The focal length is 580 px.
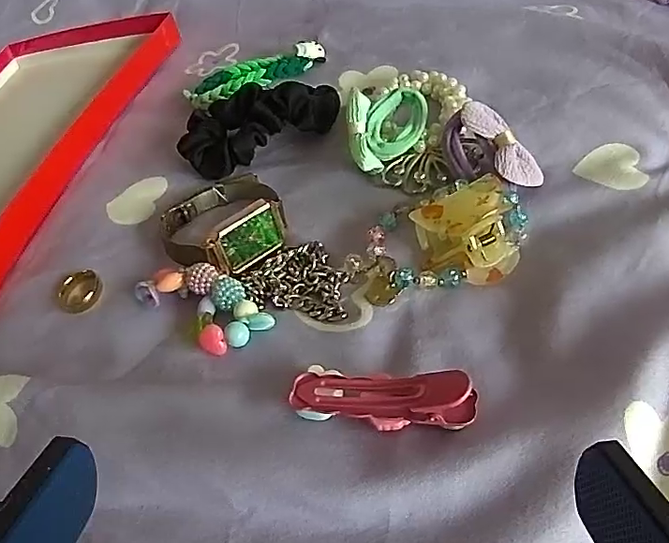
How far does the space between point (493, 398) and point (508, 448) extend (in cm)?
2.2

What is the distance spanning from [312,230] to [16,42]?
0.44 metres

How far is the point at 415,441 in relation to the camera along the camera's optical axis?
0.554ft

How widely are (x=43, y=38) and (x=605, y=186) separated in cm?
50.1

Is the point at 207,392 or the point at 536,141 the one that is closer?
the point at 207,392

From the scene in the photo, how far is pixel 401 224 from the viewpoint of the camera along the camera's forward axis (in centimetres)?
25.0

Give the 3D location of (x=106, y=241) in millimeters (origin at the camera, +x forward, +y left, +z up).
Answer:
(286, 119, 16)

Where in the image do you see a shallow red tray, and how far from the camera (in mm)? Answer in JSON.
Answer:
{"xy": [66, 177], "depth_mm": 333}

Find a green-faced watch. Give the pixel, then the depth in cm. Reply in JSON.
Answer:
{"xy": [241, 223], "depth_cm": 24.3}

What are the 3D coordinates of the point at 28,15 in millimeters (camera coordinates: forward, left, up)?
(530, 337, 285)

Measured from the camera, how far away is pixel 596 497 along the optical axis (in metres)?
0.10

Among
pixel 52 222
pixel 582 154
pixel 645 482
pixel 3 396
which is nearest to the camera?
pixel 645 482

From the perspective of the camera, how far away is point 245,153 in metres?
0.29

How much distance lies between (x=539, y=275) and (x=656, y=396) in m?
0.07

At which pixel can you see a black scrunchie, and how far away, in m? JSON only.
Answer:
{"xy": [253, 126], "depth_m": 0.292}

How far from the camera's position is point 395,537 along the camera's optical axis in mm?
149

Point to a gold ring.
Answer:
[78, 291]

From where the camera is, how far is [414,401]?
0.563 feet

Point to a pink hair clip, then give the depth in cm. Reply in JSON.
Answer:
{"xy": [379, 398], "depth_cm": 17.6}

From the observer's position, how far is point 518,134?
0.27 metres

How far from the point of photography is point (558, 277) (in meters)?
0.21

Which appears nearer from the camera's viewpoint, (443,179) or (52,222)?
(443,179)
